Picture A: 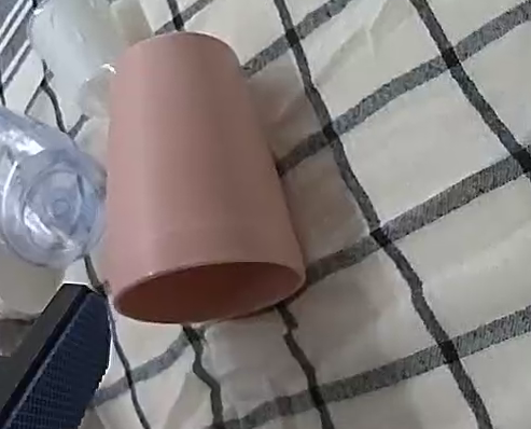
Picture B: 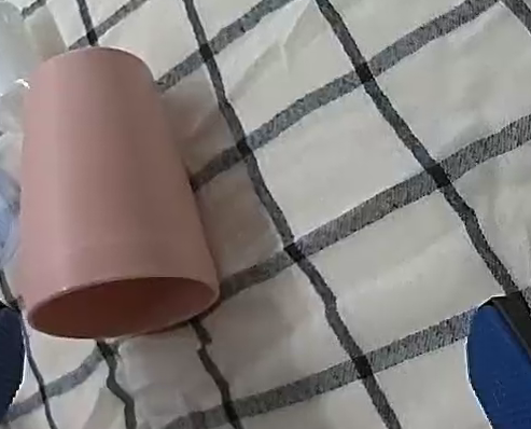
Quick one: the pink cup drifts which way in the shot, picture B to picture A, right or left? Right
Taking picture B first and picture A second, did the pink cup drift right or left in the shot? Right
